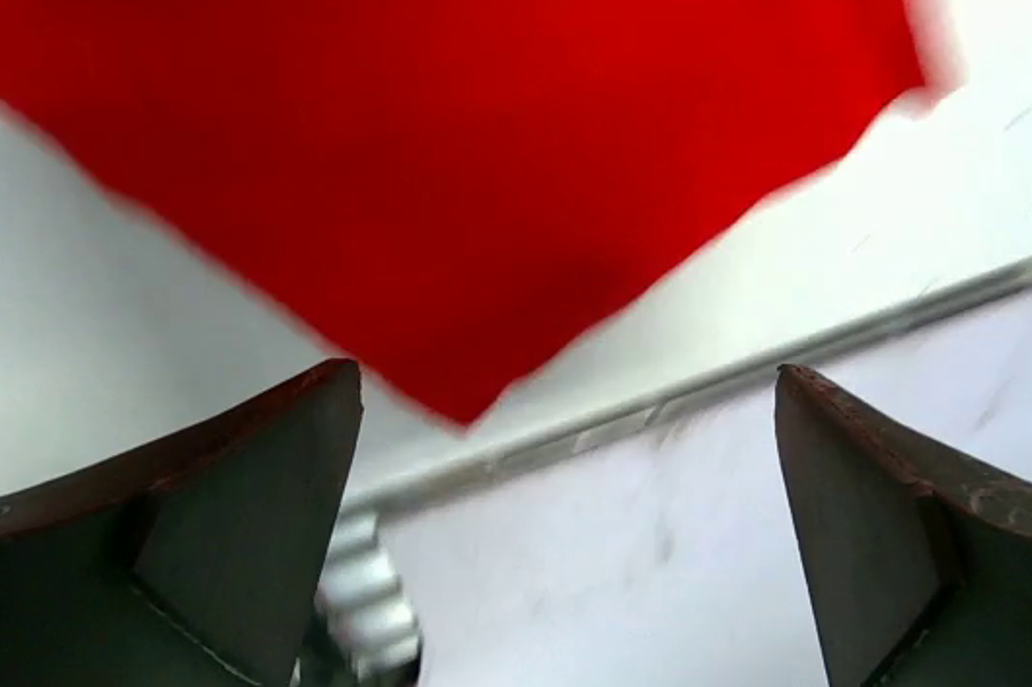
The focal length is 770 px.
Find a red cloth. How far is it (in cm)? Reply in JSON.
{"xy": [446, 72], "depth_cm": 14.5}
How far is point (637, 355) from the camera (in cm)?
22.4
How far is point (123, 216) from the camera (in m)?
0.142
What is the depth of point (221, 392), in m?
0.175
